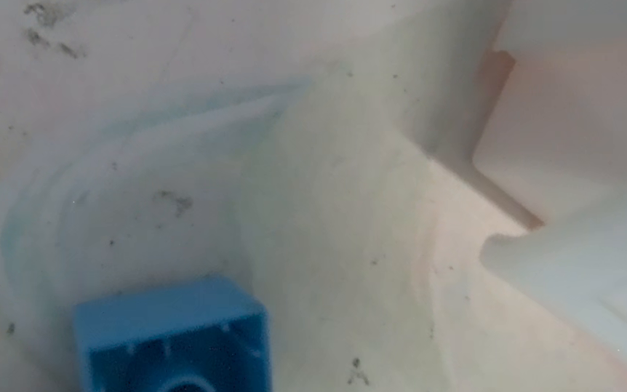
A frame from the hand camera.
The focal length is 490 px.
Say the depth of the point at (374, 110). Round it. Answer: 12 cm or so.
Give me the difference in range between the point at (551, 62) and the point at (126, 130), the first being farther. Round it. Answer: Around 4 cm deeper.
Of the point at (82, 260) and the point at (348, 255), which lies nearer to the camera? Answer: Closer: the point at (82, 260)
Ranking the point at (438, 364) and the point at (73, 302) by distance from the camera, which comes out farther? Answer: The point at (438, 364) is further away.
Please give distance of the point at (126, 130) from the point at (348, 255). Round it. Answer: Roughly 6 cm in a straight line.
